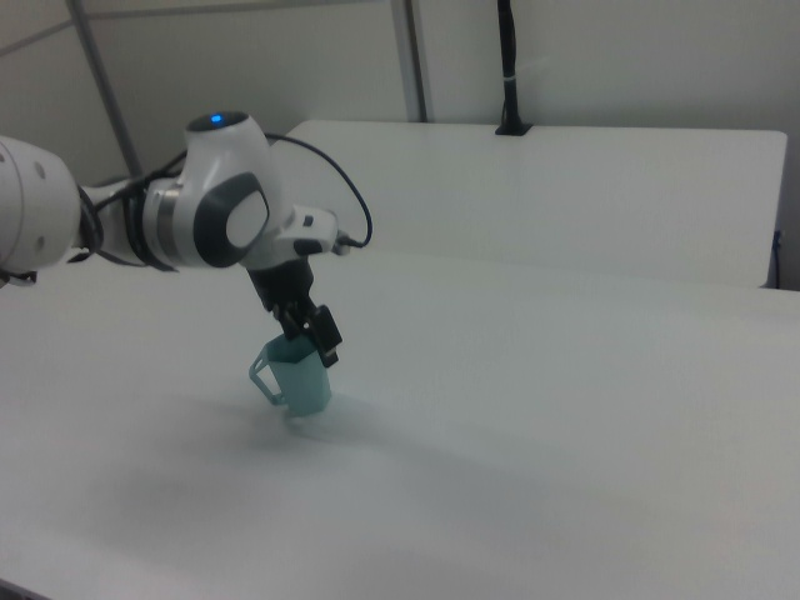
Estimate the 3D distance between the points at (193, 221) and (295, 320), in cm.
24.0
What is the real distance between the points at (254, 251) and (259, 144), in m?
0.126
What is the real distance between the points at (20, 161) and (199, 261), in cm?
23.9
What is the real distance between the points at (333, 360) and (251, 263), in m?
0.178
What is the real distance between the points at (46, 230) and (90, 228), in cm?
20.0
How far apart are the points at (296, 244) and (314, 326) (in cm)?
11.0
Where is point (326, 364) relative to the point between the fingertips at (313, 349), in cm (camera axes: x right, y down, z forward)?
2.3, 1.7, -4.1
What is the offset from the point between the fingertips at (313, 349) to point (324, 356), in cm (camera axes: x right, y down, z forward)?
2.0, 0.6, -4.9
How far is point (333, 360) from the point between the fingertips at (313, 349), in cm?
5.5
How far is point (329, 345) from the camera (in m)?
0.944
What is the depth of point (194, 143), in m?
0.791
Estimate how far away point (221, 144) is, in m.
0.787
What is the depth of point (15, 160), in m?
0.550
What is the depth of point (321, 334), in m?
0.932
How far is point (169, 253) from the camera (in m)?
0.777
